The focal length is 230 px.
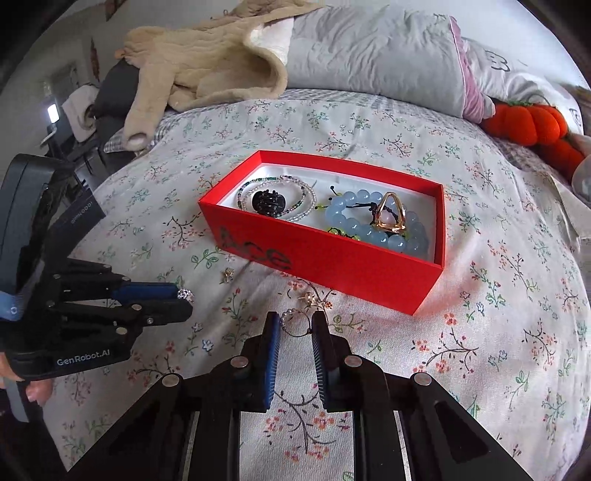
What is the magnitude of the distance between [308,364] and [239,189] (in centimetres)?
15.4

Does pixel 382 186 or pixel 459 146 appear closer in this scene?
pixel 382 186

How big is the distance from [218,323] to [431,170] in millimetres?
351

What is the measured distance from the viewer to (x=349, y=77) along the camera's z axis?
0.498 meters

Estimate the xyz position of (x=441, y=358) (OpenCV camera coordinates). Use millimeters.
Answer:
(99, 67, 121)

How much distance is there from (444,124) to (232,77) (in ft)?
2.279

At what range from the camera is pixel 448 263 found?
0.169 metres

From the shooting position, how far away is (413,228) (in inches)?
5.50

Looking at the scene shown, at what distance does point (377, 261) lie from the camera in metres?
0.121

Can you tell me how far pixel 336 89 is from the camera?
55.8cm

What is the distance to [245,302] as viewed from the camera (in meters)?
0.170

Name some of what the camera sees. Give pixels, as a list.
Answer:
- thin pearl hoop (286,315)

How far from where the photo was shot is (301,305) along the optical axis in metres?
0.157

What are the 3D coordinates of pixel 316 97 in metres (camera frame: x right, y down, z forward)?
(0.045, -0.374, 0.428)

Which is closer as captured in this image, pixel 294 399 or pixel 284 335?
pixel 294 399

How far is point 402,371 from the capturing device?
121 mm

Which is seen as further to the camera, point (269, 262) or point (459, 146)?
point (459, 146)

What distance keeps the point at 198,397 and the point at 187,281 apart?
0.144m
